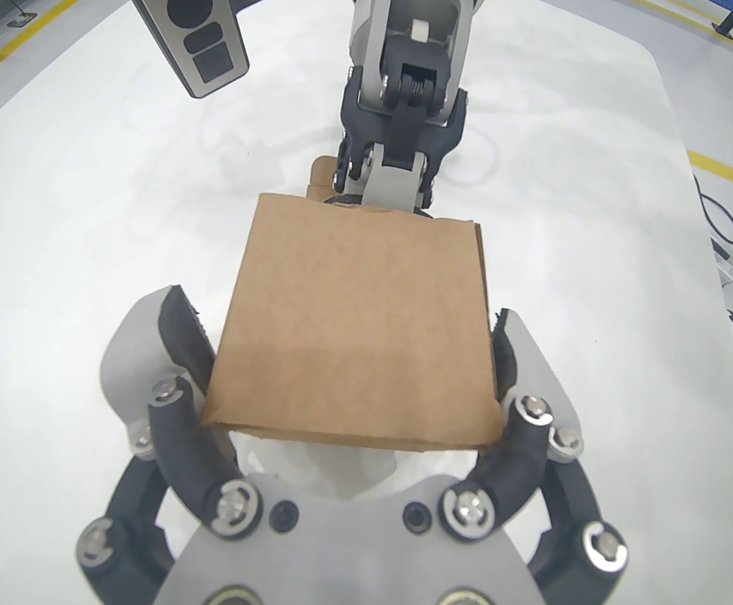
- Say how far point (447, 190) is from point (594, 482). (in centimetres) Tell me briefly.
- From point (447, 190) to point (594, 482) it is 21 centimetres.
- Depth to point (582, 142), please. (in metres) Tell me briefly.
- In camera coordinates, point (582, 142) has a depth of 0.28 metres.
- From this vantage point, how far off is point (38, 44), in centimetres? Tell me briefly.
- From the lens, point (38, 44) is about 114 centimetres away.
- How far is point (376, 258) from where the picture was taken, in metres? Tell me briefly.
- In camera coordinates, point (376, 258) has a depth of 0.11 metres.
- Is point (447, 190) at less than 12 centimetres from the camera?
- no
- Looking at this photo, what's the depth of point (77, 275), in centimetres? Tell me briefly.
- Measured from the camera, point (77, 275) is 17 centimetres away.
